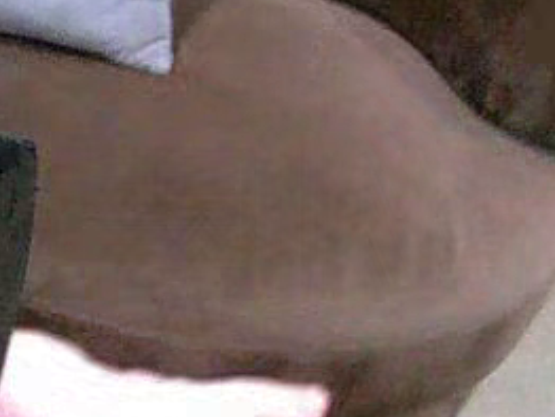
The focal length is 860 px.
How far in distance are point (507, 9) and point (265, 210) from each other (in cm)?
32.9

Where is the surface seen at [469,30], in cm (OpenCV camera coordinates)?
(19.5, -18.1, 86.5)

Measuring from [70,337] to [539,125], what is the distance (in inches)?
18.82

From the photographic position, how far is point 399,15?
0.943m

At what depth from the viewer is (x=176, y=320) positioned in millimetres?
632

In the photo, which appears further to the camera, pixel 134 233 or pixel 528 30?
pixel 528 30

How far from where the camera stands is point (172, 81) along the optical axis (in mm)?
755

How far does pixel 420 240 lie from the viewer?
0.704 meters

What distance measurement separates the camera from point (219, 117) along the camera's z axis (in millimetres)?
737

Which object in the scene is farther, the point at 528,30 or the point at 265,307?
the point at 528,30

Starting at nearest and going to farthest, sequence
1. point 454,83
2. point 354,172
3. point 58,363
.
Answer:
point 58,363 < point 354,172 < point 454,83

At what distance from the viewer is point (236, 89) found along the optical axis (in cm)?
76.8

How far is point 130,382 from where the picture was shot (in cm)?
60.9

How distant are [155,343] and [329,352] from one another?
0.127 metres

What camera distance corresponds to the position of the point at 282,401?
23.78 inches

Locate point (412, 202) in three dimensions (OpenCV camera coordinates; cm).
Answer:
(11.2, -0.7, 72.6)

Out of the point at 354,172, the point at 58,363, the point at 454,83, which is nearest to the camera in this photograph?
the point at 58,363

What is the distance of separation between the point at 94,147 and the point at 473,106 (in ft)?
1.300

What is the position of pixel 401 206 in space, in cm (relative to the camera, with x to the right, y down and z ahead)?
(10.2, -0.3, 71.9)

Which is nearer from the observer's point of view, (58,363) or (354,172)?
(58,363)

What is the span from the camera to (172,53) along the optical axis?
76.6 cm

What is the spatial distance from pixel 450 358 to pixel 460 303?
0.158 ft

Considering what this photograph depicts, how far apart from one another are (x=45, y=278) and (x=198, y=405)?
0.142 meters
